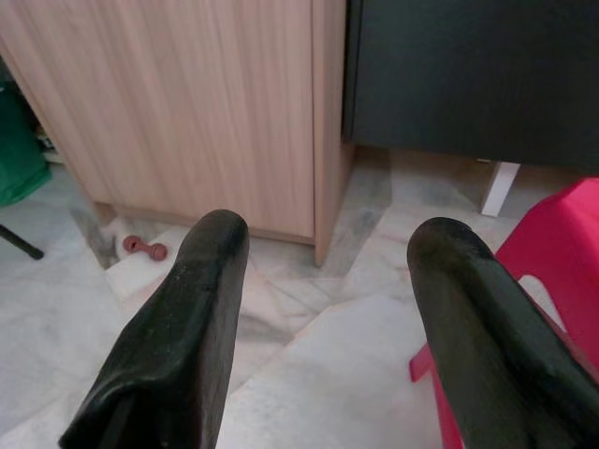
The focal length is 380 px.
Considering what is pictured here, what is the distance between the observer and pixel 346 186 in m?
0.994

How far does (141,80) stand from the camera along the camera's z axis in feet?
2.000

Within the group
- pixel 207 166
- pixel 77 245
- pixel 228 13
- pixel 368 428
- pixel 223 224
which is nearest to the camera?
pixel 223 224

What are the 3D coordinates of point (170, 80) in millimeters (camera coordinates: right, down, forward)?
(-208, -230, 595)

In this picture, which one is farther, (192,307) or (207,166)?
(207,166)

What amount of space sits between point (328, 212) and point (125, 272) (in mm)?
464

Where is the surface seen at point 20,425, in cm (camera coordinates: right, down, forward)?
(-45.9, 32.6, 61.2)

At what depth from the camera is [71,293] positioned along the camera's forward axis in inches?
31.36

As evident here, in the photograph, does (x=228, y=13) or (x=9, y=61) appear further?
(x=9, y=61)

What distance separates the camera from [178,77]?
0.587m

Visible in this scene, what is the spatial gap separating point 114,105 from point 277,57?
0.329 meters

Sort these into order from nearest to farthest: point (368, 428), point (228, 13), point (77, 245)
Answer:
point (228, 13) < point (368, 428) < point (77, 245)

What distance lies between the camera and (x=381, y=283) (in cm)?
79.3

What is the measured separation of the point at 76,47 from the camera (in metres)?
0.598

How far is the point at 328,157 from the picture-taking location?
68.2cm

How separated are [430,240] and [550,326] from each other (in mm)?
35

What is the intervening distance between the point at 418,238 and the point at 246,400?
2.028 ft

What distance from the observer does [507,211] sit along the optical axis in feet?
3.058

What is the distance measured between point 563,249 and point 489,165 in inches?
33.45

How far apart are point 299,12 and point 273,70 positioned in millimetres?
88

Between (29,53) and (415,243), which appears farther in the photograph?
(29,53)

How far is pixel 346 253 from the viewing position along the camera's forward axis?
85.4 centimetres

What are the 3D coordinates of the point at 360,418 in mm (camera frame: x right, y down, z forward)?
(96, 312, 605)
